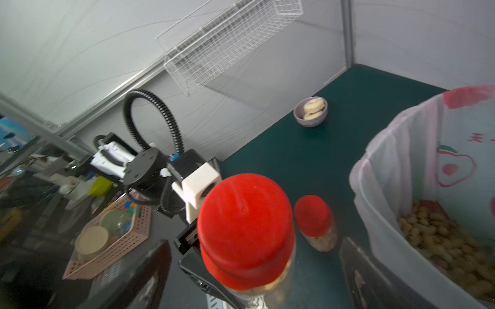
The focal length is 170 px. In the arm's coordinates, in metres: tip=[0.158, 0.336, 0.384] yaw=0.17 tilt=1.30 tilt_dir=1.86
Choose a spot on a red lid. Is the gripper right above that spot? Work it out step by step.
Red lid: at (229, 247)
Spot straight below the gripper: (257, 252)
Gap right in the picture ≈ -0.016 m
Gap up in the picture ≈ 0.003 m
Picture right, in the arm's axes = (cos(yaw), sin(yaw)) = (cos(0.17), sin(0.17)) = (0.986, 0.169)
Picture up, in the arm's axes = (-sin(yaw), cos(yaw)) = (-0.169, 0.986)
Move = gap right × picture right + gap up × picture up = -0.016 × (0.986, 0.169) + 0.003 × (-0.169, 0.986) = (-0.016, 0.000) m
New position = tip + move = (0.158, 0.336) + (-0.016, 0.000) = (0.142, 0.336) m
Distance to move = √((-0.016)² + 0.000²) = 0.016 m
Lined up (within 0.02 m)? 0.016 < 0.02, so yes
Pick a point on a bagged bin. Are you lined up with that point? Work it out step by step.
Bagged bin: at (428, 159)
Spot straight below the gripper: (257, 252)
Gap right in the picture ≈ 0.201 m
Gap up in the picture ≈ 0.143 m
Picture right, in the arm's axes = (cos(yaw), sin(yaw)) = (cos(0.17), sin(0.17)) = (0.986, 0.169)
Picture up, in the arm's axes = (-sin(yaw), cos(yaw)) = (-0.169, 0.986)
Move = gap right × picture right + gap up × picture up = 0.201 × (0.986, 0.169) + 0.143 × (-0.169, 0.986) = (0.174, 0.175) m
New position = tip + move = (0.158, 0.336) + (0.174, 0.175) = (0.332, 0.511) m
Distance to move = √(0.174² + 0.175²) = 0.247 m
Lined up (within 0.02 m)? 0.247 ≥ 0.02, so no
